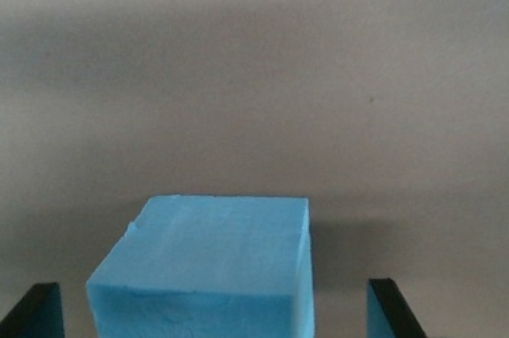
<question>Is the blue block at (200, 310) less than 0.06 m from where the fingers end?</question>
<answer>yes</answer>
